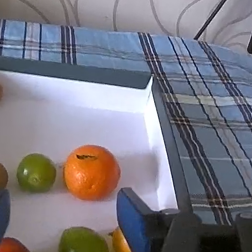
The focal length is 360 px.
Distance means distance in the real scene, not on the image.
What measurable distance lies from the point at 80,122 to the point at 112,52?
0.464ft

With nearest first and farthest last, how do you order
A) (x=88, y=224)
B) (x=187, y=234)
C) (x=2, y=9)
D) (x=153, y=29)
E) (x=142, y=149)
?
1. (x=187, y=234)
2. (x=88, y=224)
3. (x=142, y=149)
4. (x=2, y=9)
5. (x=153, y=29)

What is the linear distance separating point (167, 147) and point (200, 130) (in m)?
0.09

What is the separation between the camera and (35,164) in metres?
0.23

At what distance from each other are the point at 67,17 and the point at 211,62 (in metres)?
0.26

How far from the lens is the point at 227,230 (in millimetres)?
90

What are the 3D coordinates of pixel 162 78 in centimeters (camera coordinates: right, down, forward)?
(4.1, -5.3, 40.3)

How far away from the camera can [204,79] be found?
413mm

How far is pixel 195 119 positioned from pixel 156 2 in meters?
0.30

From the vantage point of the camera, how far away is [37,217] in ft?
0.73

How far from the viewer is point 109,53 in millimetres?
416

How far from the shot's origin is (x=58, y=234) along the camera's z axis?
21.6 centimetres

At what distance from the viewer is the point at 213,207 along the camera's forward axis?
0.27 meters

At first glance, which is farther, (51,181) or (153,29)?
(153,29)

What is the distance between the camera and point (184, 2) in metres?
0.58

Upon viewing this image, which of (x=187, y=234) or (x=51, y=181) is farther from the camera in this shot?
(x=51, y=181)

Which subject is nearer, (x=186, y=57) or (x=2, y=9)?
(x=186, y=57)

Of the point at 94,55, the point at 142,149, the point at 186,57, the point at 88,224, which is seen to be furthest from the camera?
the point at 186,57

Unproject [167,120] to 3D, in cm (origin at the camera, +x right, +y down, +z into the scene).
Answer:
(3.3, -0.4, 28.5)

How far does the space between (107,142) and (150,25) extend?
35.9cm

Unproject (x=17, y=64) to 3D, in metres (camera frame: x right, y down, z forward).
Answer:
(-0.096, -0.055, 0.308)

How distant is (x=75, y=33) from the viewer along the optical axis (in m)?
0.43

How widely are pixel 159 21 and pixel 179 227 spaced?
55.0cm
